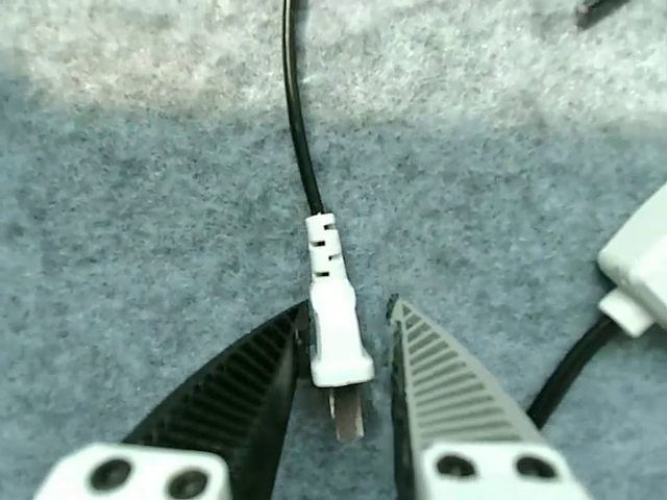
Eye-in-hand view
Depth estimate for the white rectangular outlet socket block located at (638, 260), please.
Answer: Approx. 10.6 cm.
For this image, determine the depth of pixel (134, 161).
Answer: Approx. 11.4 cm.
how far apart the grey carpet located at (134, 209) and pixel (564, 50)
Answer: Approx. 10.9 cm.
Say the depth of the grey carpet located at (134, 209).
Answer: Approx. 11.6 cm.
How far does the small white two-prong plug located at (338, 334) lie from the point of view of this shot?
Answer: Approx. 11.0 cm.
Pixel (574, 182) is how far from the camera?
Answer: Approx. 11.4 cm.
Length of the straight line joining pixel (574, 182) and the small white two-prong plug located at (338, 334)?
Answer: Approx. 6.8 cm.
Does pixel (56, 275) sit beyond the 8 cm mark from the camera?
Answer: Yes.
